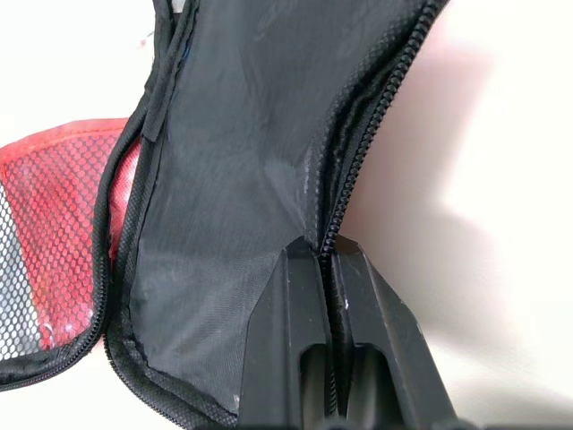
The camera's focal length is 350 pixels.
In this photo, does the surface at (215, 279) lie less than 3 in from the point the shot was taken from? No.
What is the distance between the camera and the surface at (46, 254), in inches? 7.0 in.
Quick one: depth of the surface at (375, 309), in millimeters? 66 mm.
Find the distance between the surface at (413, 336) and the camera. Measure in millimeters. 61 mm.
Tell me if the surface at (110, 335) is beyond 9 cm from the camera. Yes.
